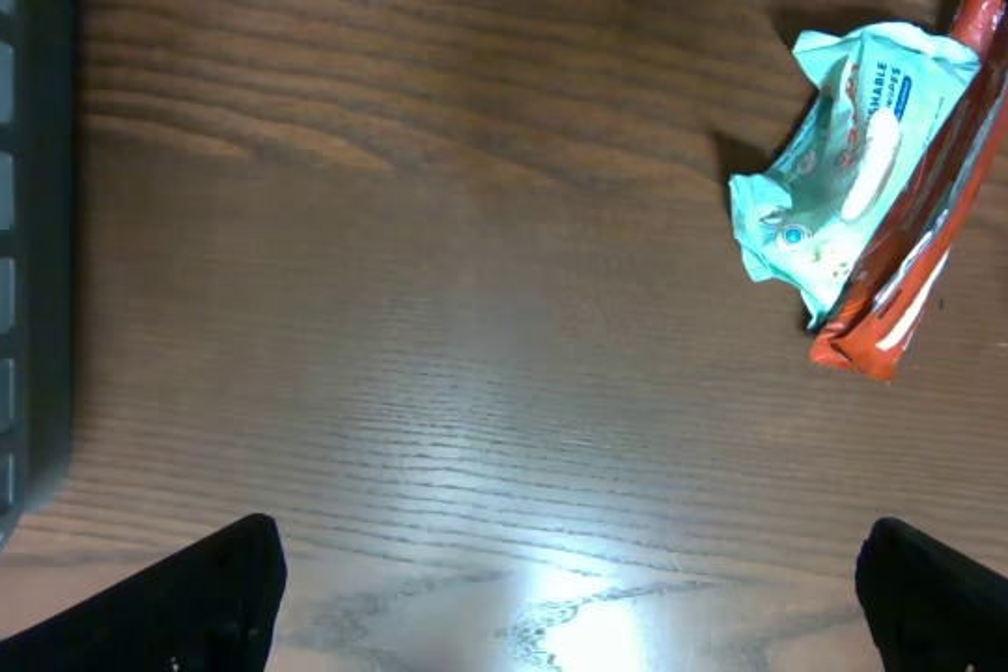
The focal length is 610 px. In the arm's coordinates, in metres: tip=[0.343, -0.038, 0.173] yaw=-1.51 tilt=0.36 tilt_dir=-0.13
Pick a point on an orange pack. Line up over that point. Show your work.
Orange pack: at (863, 342)
Spot straight below the gripper: (536, 370)
Error right in the image ≈ 0.140 m
Error up in the image ≈ 0.016 m
Image right, in the arm's axes = (cos(yaw), sin(yaw)) = (cos(-1.51), sin(-1.51)) = (0.061, -0.998)
Image up, in the arm's axes = (-sin(yaw), cos(yaw)) = (0.998, 0.061)
Move = error right * image right + error up * image up = 0.140 * (0.061, -0.998) + 0.016 * (0.998, 0.061) = (0.025, -0.139) m
Goal = tip + move = (0.343, -0.038) + (0.025, -0.139) = (0.368, -0.177) m
Distance to move = sqrt(0.025^2 + (-0.139)^2) = 0.141 m
Lined up already (within 0.02 m)? 0.141 >= 0.02, so no
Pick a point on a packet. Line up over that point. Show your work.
Packet: at (891, 73)
Spot straight below the gripper: (536, 370)
Error right in the image ≈ 0.133 m
Error up in the image ≈ 0.120 m
Image right, in the arm's axes = (cos(yaw), sin(yaw)) = (cos(-1.51), sin(-1.51)) = (0.061, -0.998)
Image up, in the arm's axes = (-sin(yaw), cos(yaw)) = (0.998, 0.061)
Move = error right * image right + error up * image up = 0.133 * (0.061, -0.998) + 0.120 * (0.998, 0.061) = (0.128, -0.125) m
Goal = tip + move = (0.343, -0.038) + (0.128, -0.125) = (0.471, -0.163) m
Distance to move = sqrt(0.128^2 + (-0.125)^2) = 0.179 m
Lined up already (within 0.02 m)? 0.179 >= 0.02, so no
